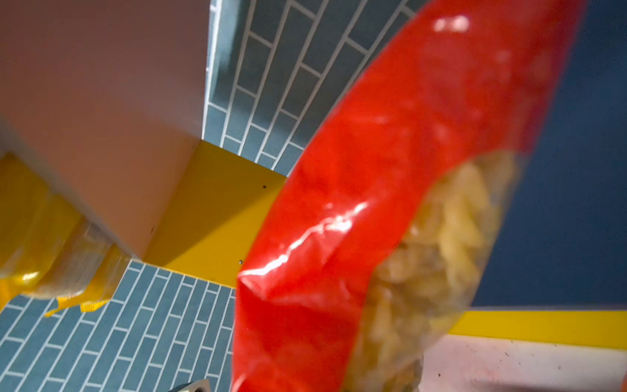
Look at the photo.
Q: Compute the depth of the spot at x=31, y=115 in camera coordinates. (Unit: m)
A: 0.100m or so.
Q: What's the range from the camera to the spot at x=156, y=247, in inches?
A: The depth is 13.2in.
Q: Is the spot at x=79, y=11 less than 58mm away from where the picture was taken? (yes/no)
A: No
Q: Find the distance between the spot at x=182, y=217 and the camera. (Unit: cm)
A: I'd say 36.4cm.
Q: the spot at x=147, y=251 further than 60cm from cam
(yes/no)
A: No
